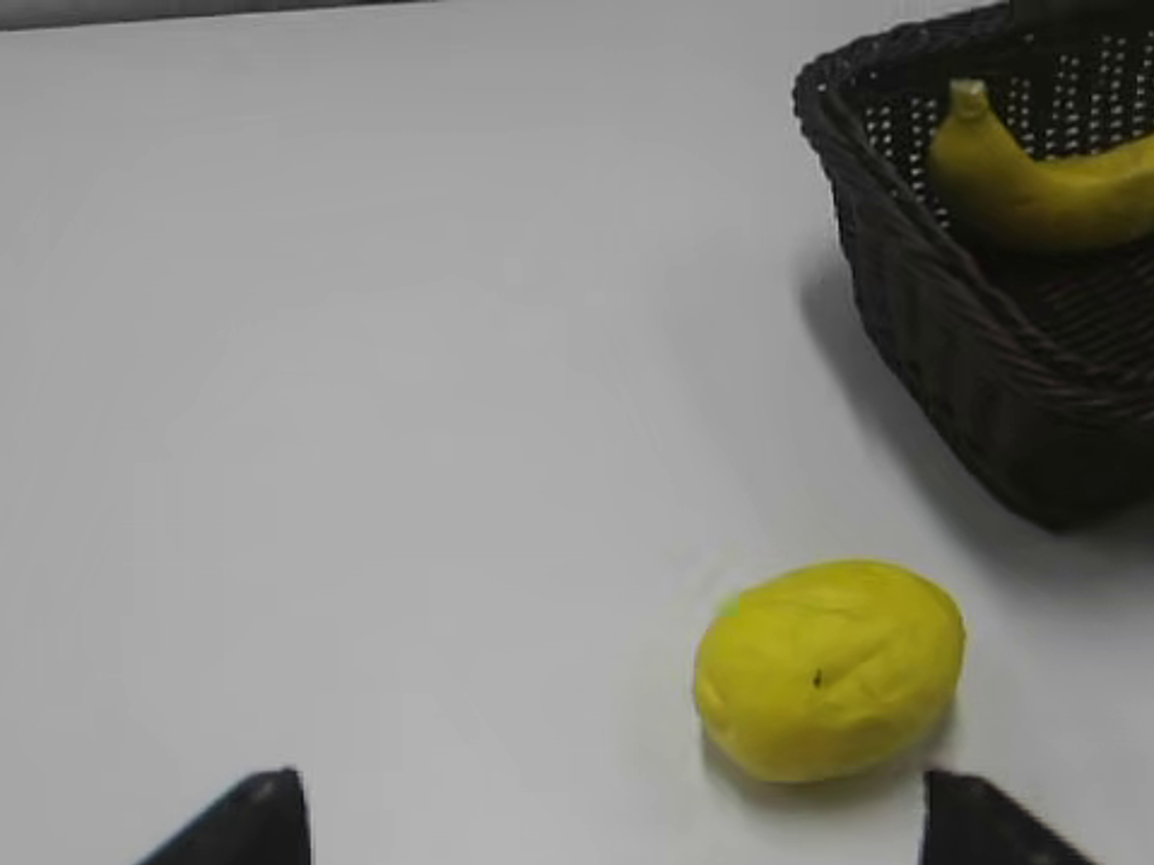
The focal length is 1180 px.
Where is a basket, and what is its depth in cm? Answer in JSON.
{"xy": [1020, 386], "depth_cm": 34.7}
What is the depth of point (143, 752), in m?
0.390
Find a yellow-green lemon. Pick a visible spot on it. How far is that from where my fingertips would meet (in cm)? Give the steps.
Where the fingertips would meet: pixel (613, 864), depth ~ 12.0 cm
Yellow-green lemon: pixel (829, 671), depth ~ 33.2 cm
Forward = object depth - fingertip depth = 33.2 - 12.0 = 21.2 cm
Right of the fingertips ~ 6.5 cm
Down from the fingertips ~ 0.3 cm
Distance = sqrt(forward**2 + right**2 + down**2) = sqrt(21.2**2 + 6.5**2 + 0.3**2) = 22.2 cm
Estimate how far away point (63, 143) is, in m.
0.596
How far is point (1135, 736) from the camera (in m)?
0.376
